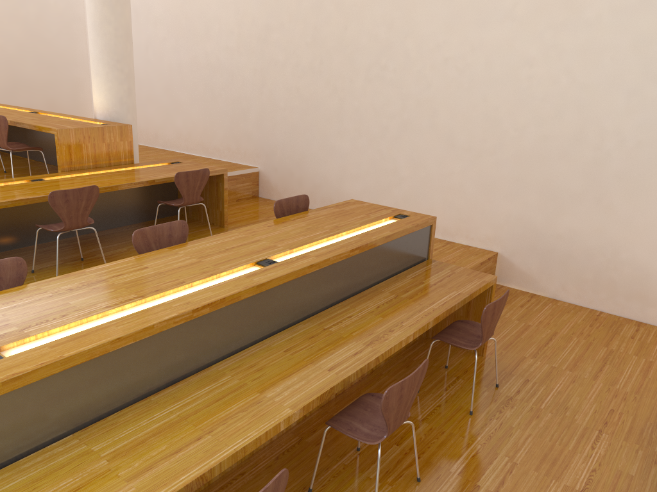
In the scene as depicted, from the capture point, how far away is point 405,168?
5.85 m

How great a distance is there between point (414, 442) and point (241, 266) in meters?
1.22

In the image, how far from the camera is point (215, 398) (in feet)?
7.70

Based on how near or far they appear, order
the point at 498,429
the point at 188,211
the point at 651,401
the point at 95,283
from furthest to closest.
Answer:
the point at 188,211 > the point at 651,401 > the point at 498,429 > the point at 95,283

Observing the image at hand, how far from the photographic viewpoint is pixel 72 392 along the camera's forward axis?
206 cm

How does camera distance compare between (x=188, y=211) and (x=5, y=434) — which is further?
(x=188, y=211)

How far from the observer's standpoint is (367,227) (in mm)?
3874

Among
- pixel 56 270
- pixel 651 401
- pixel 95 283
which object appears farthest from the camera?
pixel 56 270

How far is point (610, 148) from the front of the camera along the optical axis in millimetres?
4650

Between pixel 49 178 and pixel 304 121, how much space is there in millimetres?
2815

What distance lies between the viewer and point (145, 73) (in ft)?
26.4

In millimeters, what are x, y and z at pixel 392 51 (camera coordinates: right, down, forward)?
(634, -1935, 5653)

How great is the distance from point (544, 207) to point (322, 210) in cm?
216

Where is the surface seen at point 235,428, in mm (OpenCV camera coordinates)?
(-351, 694, 2157)

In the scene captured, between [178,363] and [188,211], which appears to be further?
[188,211]

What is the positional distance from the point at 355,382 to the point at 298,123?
12.3ft

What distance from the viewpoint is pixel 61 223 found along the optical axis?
14.4 ft

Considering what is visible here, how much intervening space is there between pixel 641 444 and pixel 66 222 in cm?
400

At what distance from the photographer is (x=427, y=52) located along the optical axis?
17.8 feet

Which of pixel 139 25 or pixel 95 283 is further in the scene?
pixel 139 25

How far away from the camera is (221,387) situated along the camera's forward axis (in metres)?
2.42

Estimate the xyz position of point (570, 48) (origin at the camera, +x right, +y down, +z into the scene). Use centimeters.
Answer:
(199, -162, 467)

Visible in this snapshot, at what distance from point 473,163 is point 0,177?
476 centimetres
